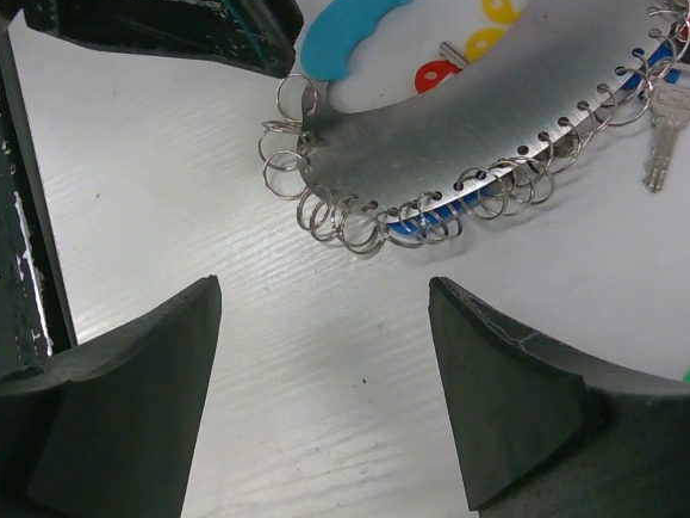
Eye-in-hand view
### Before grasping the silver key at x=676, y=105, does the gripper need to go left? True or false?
false

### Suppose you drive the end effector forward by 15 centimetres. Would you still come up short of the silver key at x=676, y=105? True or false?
false

